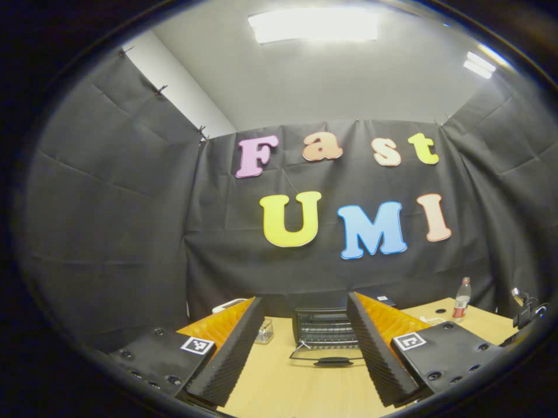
**Question:** Work out how far the black electric oven at pixel (324, 326) is from the surface at (282, 159). Measure in cm. Answer in a sentence.
**Answer:** They're about 113.3 cm apart.

**Question:** The black electric oven at pixel (324, 326) is how far from the camera, in cm? Answer in a sentence.
**Answer:** It's 63.1 cm away.

**Question:** Guess how far the surface at (150, 282) is from the lens. Measure in cm. Tell me briefly.
**Answer:** About 72.4 cm from the camera.

**Question:** How far is the surface at (265, 214) from where the picture was taken, in cm? Tell me briefly.
**Answer:** About 107.7 cm.

**Question:** What's the camera depth reading for the surface at (282, 159), in cm? Answer in a sentence.
**Answer:** The surface at (282, 159) sits about 121.6 cm away.

**Question:** Tell me the distance between the camera and the surface at (314, 202). Measure in cm. Answer in a sentence.
**Answer:** Its depth is about 102.7 cm.

